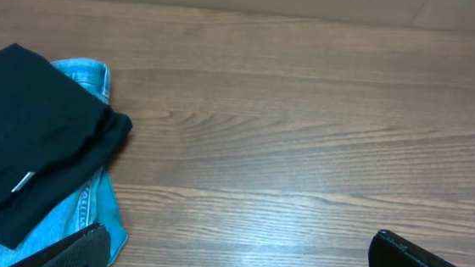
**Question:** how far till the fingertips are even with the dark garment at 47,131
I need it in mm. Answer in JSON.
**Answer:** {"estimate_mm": 224}

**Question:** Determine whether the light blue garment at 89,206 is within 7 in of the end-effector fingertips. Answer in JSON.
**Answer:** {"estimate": false}

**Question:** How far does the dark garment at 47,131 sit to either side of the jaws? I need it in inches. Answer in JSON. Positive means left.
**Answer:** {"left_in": 9.0}

